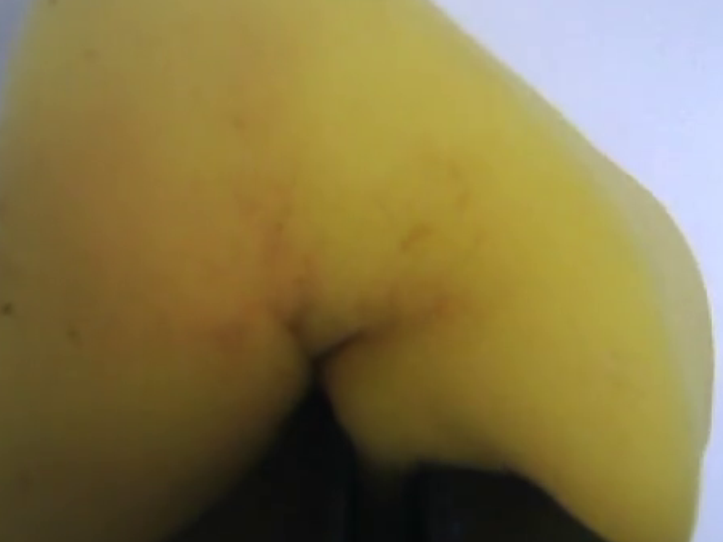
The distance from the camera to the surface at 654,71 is 13cm.
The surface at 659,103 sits 13cm from the camera.
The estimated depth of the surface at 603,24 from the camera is 13cm.
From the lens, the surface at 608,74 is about 13cm away.
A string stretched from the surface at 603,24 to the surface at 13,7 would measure 10cm.
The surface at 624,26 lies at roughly 13cm from the camera.
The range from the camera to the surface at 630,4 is 13cm.
